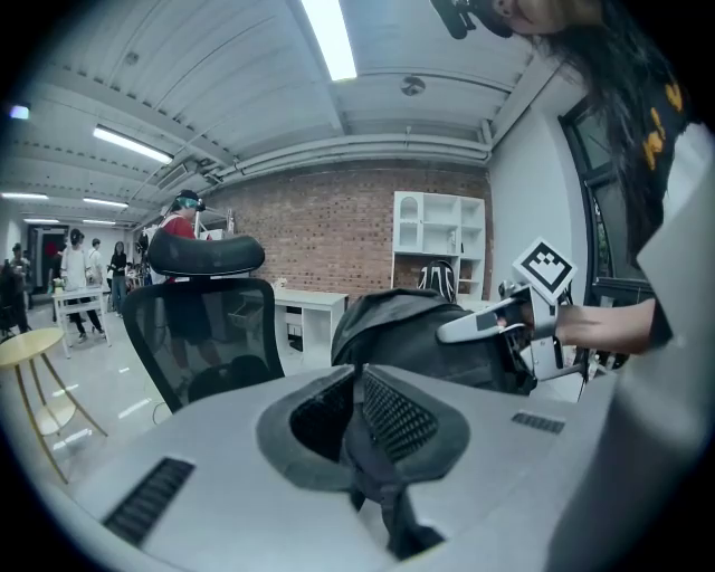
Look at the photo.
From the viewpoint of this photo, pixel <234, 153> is 6 ft away.
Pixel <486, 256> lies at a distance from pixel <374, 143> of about 6 ft.
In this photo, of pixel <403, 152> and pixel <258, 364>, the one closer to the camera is pixel <258, 364>.
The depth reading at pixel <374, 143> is 5 ft.
